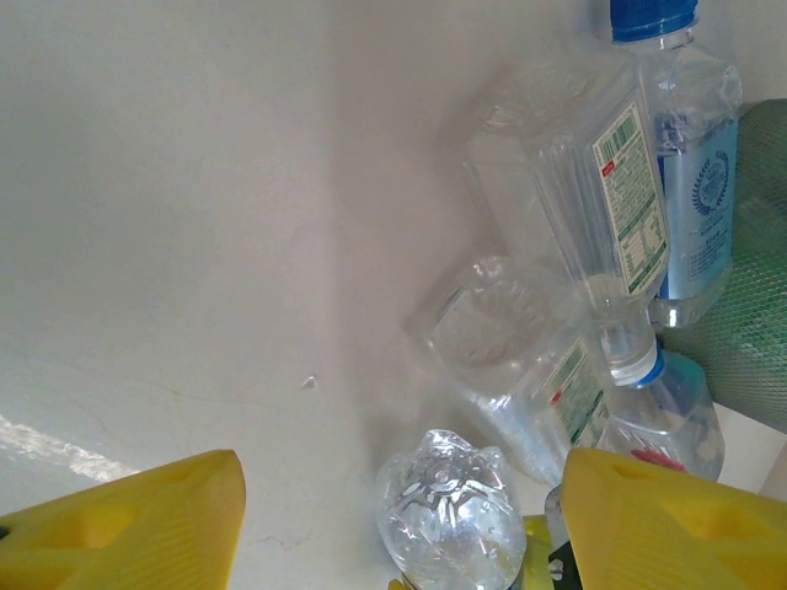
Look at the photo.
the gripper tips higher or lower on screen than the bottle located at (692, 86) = lower
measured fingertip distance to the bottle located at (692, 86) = 20.9 centimeters
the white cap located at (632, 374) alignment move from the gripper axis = right: 12.0 centimeters / down: 7.2 centimeters
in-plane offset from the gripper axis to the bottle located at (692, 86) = right: 12.5 centimeters / up: 6.3 centimeters
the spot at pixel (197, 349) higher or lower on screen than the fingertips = higher
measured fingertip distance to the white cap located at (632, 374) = 19.5 centimeters
